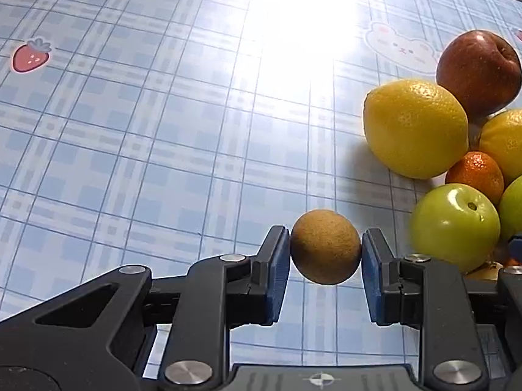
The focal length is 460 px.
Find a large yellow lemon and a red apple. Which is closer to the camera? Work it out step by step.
Large yellow lemon: at (415, 125), depth ≈ 23.7 cm
Red apple: at (479, 67), depth ≈ 28.9 cm
Depths: 23.7 < 28.9
Answer: large yellow lemon
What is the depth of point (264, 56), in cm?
29.8
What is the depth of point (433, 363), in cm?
6.3
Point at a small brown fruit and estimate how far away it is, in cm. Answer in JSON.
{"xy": [326, 249], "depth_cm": 14.0}
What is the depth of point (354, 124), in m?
0.283
